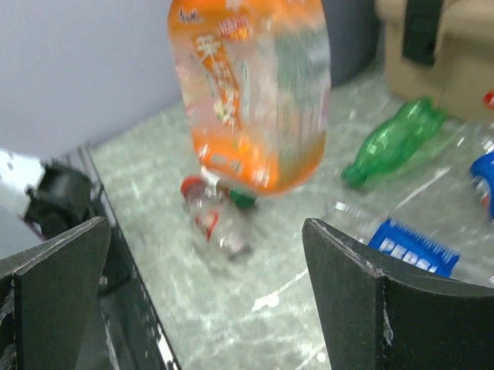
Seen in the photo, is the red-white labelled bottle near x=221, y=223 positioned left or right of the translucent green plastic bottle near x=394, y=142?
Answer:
Left
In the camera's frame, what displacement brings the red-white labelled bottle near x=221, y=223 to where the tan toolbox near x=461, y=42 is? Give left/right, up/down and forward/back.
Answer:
Right 30.0 cm, up 22.5 cm, back 0.9 cm
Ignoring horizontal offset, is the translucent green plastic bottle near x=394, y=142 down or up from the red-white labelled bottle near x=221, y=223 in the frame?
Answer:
Up
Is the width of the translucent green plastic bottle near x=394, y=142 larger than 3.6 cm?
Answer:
Yes
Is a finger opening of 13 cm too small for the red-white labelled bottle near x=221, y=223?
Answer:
No
